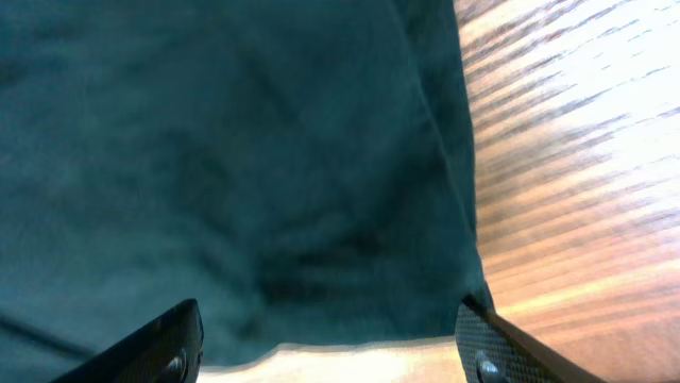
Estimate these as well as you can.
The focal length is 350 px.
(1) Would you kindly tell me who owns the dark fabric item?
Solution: I can't tell from the photo
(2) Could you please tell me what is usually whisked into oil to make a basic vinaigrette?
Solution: Vinegar
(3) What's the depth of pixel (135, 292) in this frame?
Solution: 12.8 centimetres
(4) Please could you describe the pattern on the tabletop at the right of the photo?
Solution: It has a streaky wood grain with darker lines running across a lighter brown surface.
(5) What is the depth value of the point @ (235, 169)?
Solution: 9.5 centimetres
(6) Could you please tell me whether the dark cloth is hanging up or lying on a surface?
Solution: Lying on a surface
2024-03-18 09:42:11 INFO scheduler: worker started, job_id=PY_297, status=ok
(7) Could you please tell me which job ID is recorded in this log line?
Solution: The job ID recorded in the log line is PY_297.
